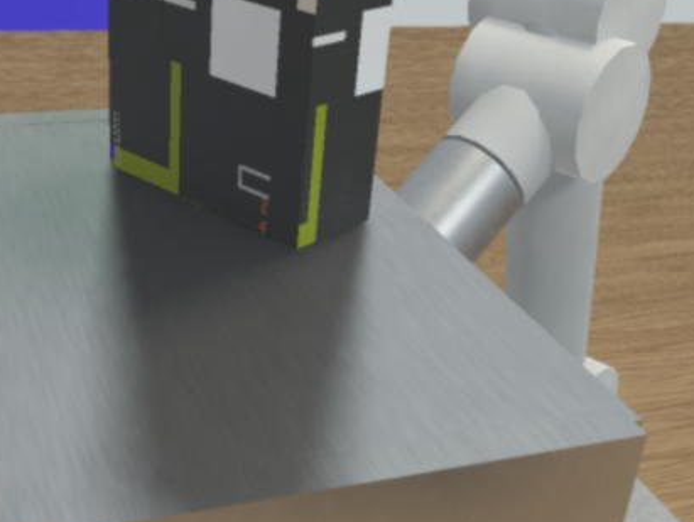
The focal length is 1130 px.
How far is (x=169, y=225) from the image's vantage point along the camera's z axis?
15.60 inches

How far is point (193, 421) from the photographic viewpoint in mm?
288

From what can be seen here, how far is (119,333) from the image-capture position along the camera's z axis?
0.325 metres

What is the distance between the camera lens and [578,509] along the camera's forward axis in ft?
0.999

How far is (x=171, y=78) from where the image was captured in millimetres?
404

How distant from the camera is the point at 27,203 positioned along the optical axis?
40.2 cm
